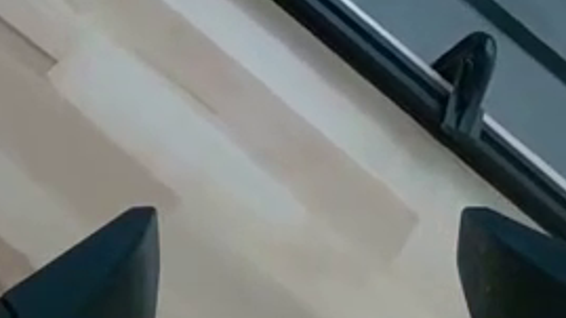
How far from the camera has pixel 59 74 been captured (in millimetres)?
355

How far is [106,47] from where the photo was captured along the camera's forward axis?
1.216 feet

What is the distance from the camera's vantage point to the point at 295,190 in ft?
1.253

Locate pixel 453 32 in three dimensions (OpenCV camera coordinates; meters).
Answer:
(0.422, -0.315, 1.703)

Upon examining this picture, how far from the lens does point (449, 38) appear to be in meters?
1.694

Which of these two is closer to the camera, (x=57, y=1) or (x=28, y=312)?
(x=28, y=312)

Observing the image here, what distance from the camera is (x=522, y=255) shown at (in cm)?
8.9

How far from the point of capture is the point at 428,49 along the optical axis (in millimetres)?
1650

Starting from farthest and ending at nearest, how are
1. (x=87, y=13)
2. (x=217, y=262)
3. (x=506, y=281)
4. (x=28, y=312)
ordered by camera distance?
1. (x=87, y=13)
2. (x=217, y=262)
3. (x=506, y=281)
4. (x=28, y=312)

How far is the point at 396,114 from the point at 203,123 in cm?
12.5

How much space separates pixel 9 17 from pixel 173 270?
15.9 cm

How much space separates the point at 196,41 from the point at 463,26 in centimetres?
145.3

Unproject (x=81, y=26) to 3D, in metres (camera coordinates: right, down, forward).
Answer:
(-0.111, -0.073, 0.370)

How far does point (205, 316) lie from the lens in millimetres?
338

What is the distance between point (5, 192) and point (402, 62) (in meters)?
0.242

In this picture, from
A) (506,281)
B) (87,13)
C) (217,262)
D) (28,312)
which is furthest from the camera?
(87,13)

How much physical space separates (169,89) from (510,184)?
215mm

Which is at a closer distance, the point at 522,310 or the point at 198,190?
the point at 522,310

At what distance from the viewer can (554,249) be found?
0.091m

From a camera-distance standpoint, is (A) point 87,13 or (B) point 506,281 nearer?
(B) point 506,281

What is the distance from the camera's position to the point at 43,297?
7.3cm

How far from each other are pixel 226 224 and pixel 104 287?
28.3 cm

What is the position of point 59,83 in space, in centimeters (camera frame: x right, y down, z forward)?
(-11.7, -4.0, 35.3)
